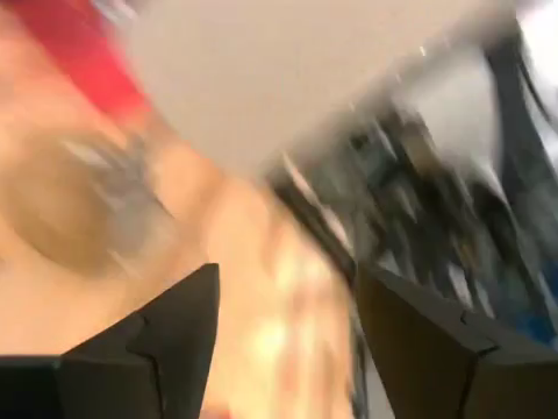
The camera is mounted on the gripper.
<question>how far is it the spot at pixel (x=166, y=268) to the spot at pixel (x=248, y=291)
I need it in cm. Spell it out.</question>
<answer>Fourteen centimetres.</answer>
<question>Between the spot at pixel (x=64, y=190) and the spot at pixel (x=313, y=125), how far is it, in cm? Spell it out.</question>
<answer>Twenty-two centimetres.</answer>
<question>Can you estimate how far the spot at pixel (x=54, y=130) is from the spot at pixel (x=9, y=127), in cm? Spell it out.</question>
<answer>Four centimetres.</answer>
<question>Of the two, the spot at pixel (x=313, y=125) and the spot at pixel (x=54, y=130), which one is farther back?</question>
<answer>The spot at pixel (x=54, y=130).</answer>
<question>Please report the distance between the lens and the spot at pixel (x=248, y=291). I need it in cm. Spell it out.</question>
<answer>Fifty-two centimetres.</answer>
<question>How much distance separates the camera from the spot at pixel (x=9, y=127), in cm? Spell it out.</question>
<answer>Thirty-four centimetres.</answer>
